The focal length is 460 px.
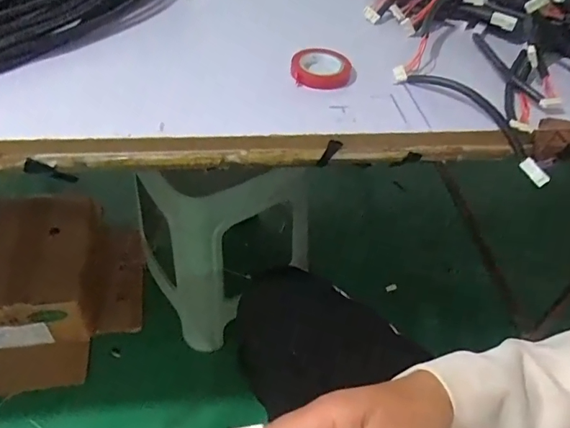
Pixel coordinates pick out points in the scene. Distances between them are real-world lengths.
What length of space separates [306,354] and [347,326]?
0.370 feet

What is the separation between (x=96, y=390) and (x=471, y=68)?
38.09 inches

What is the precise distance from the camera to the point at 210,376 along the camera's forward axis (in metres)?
1.042

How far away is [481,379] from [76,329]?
95.1 centimetres

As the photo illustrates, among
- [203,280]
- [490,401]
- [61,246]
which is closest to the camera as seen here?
[490,401]

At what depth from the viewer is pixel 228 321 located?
3.301ft

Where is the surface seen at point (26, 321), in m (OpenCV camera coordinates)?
(-0.530, 0.221, 0.949)

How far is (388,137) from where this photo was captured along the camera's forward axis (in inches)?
15.96

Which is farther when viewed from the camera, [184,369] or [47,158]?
[184,369]

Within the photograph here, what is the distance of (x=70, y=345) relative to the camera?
1.023 m

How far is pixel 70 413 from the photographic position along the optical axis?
3.178 feet

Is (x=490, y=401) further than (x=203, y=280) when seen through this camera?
No

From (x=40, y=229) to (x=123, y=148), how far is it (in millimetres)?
816

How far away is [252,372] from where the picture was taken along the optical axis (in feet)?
3.411

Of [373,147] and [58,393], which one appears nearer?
[373,147]

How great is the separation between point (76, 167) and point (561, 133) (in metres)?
0.432

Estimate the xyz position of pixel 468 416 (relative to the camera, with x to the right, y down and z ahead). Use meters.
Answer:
(0.109, 0.120, 0.275)

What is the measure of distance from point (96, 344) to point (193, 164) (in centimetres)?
79.5

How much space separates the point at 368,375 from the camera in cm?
100.0

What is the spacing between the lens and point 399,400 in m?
0.262

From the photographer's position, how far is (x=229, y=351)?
1034 mm

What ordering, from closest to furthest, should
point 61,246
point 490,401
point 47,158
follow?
1. point 490,401
2. point 47,158
3. point 61,246

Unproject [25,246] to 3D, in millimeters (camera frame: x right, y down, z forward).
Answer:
(-597, 74, 1064)
